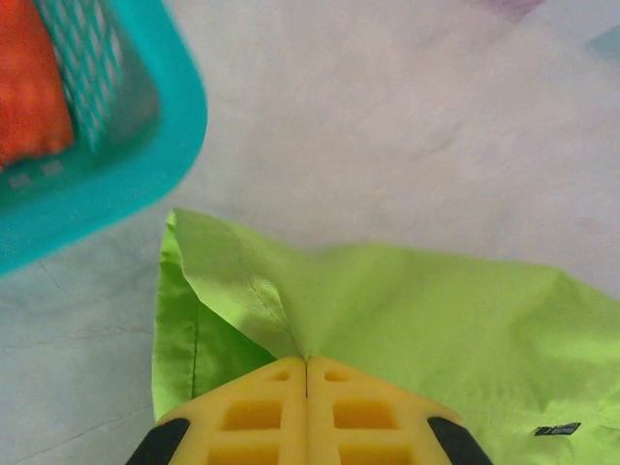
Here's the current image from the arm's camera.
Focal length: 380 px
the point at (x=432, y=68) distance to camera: 0.29 m
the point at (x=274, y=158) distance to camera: 0.23 m
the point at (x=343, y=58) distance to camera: 0.26 m
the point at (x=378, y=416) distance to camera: 0.07 m
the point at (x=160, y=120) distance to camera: 0.11 m
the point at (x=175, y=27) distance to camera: 0.11 m
